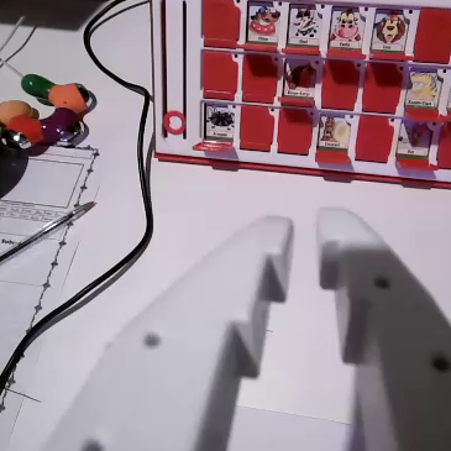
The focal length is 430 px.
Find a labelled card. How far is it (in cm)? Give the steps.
Position in the image: (346, 33)
Edges: (345, 47), (348, 8)
Size in the image = √((348 - 345)² + (47 - 8)²) = 39 px
True size ≈ 2.7 cm
Distance = focal length × true size / size in the image = 430 × 2.7 / 39 = 29.8 cm
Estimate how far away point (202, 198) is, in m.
0.349
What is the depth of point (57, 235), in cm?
33.8
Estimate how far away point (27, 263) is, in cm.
32.8
